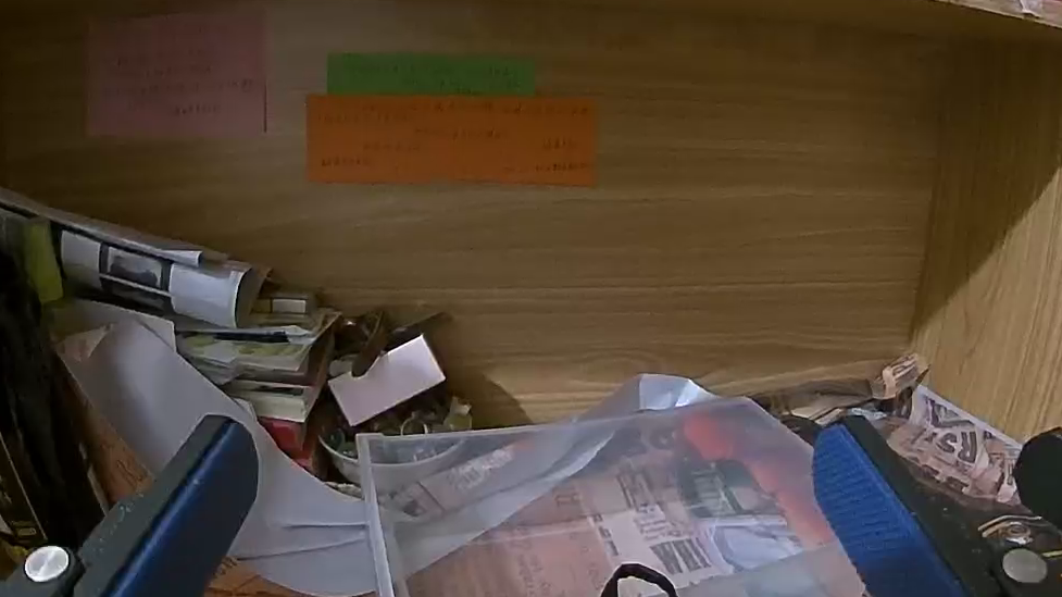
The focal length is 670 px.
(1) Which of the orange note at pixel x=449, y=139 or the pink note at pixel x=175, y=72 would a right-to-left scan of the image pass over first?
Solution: The orange note.
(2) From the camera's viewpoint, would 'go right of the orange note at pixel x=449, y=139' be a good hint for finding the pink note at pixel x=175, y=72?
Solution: No.
